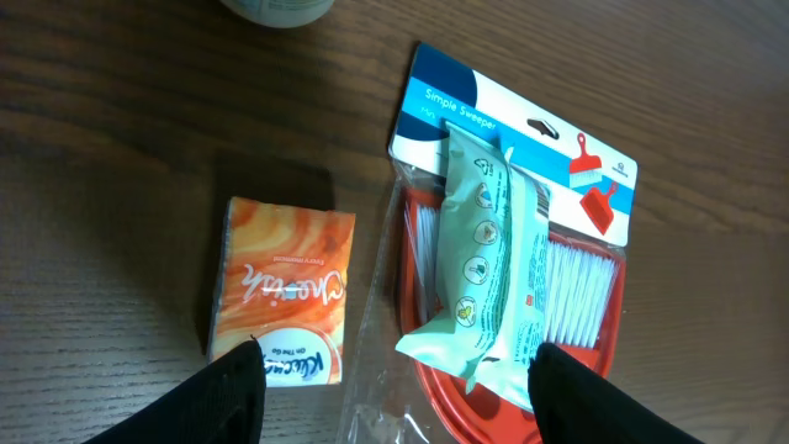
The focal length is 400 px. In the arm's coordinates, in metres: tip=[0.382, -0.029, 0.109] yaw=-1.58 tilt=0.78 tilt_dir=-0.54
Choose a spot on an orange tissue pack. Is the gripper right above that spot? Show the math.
Orange tissue pack: pixel (282, 296)
Spot straight below the gripper: (309, 337)
Error right in the image ≈ -0.012 m
Error up in the image ≈ 0.016 m
Image right, in the arm's axes = (cos(yaw), sin(yaw)) = (cos(-1.58), sin(-1.58)) = (-0.009, -1.000)
Image up, in the arm's axes = (-sin(yaw), cos(yaw)) = (1.000, -0.009)
Move = error right × image right + error up × image up = -0.012 × (-0.009, -1.000) + 0.016 × (1.000, -0.009) = (0.016, 0.012) m
New position = tip + move = (0.382, -0.029) + (0.016, 0.012) = (0.398, -0.017) m
Length of the move = √(0.016² + 0.012²) = 0.02000 m
Lined up (within 0.02 m)? 0.02000 ≥ 0.02, so no
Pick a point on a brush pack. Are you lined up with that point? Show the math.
Brush pack: pixel (580, 294)
Spot straight below the gripper: (309, 337)
Error right in the image ≈ 0.176 m
Error up in the image ≈ 0.020 m
Image right, in the arm's axes = (cos(yaw), sin(yaw)) = (cos(-1.58), sin(-1.58)) = (-0.009, -1.000)
Image up, in the arm's axes = (-sin(yaw), cos(yaw)) = (1.000, -0.009)
Move = error right × image right + error up × image up = 0.176 × (-0.009, -1.000) + 0.020 × (1.000, -0.009) = (0.018, -0.176) m
New position = tip + move = (0.382, -0.029) + (0.018, -0.176) = (0.400, -0.205) m
Length of the move = √(0.018² + (-0.176)²) = 0.177 m
Lined up (within 0.02 m)? 0.177 ≥ 0.02, so no
